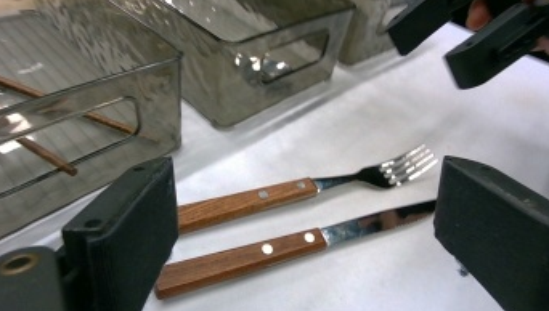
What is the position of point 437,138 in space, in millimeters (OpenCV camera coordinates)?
(149, -15, 316)

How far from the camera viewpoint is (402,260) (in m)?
0.217

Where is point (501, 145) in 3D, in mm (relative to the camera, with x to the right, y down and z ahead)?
(216, -10, 325)

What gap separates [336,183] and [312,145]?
0.047m

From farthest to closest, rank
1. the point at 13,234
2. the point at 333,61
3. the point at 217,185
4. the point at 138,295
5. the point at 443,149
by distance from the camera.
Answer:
the point at 333,61 > the point at 443,149 > the point at 217,185 > the point at 13,234 > the point at 138,295

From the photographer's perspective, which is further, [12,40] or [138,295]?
[12,40]

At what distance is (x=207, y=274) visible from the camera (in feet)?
0.601

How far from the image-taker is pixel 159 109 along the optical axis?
0.216 meters

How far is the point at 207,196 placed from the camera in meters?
0.229

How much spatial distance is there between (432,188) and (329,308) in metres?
0.135

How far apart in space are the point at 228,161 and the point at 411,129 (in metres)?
0.175

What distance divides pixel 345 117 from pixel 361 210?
105 millimetres

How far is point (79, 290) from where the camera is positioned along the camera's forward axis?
6.5cm

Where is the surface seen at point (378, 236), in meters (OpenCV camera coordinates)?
(0.068, 0.053, 0.228)

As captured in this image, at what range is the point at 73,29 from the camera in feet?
1.010

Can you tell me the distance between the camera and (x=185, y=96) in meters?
0.288

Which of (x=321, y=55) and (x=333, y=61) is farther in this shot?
(x=333, y=61)

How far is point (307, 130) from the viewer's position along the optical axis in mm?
294

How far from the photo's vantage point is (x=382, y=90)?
1.182 feet

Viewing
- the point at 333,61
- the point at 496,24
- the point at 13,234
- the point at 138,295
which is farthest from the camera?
the point at 333,61

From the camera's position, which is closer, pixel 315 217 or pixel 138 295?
pixel 138 295

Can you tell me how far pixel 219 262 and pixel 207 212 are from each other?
3.3 cm

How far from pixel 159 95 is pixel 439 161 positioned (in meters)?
0.229
